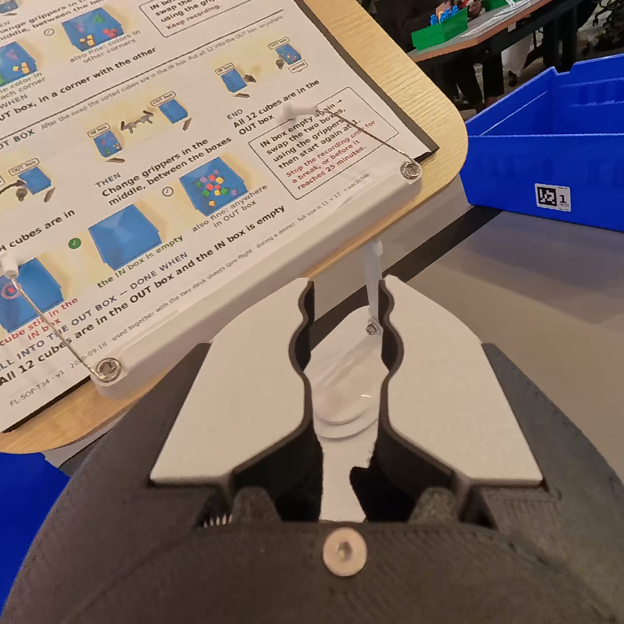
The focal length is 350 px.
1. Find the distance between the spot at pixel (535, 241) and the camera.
about 14.5 inches
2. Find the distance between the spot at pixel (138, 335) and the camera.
about 6.9 inches
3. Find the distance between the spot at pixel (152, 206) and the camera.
about 8.5 inches
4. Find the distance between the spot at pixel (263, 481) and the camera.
about 2.7 inches
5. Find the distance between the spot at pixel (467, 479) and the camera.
about 2.3 inches
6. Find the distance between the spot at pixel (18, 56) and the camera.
about 9.5 inches
